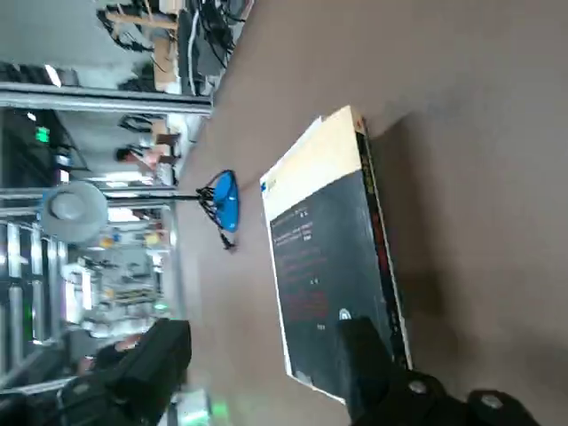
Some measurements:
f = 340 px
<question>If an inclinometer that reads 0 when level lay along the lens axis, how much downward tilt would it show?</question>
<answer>23°</answer>
